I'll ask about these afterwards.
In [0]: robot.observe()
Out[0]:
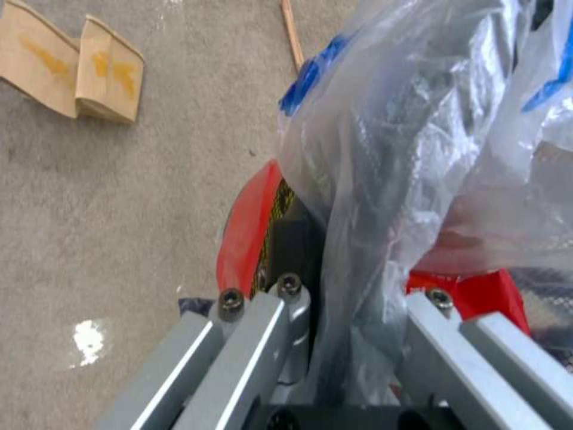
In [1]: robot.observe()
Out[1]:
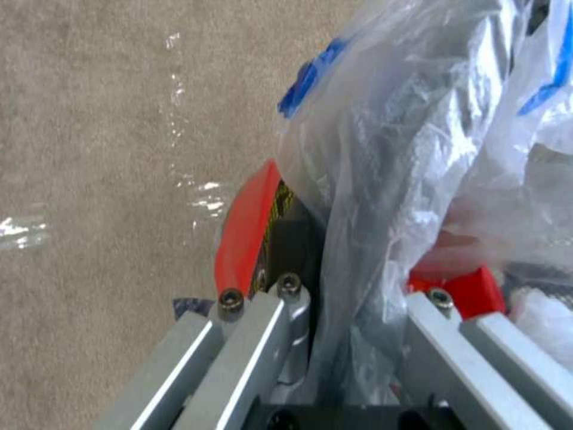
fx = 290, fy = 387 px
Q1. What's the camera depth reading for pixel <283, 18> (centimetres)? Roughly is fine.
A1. 53 centimeters

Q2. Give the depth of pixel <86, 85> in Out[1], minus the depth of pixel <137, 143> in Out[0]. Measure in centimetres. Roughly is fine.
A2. -6 centimeters

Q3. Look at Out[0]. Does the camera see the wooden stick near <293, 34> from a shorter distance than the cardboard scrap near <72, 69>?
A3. No

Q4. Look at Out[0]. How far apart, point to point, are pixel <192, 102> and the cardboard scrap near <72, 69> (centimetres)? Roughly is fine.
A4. 16 centimeters

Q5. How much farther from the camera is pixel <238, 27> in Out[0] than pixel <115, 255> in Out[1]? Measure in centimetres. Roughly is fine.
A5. 14 centimeters

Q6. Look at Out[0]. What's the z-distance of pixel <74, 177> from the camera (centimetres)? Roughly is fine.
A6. 41 centimeters

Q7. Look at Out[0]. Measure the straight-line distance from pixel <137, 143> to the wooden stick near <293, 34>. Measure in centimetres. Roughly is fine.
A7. 32 centimeters

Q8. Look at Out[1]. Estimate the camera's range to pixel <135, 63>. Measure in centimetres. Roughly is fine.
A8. 42 centimeters

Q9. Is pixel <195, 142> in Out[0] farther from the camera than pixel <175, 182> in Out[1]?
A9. Yes

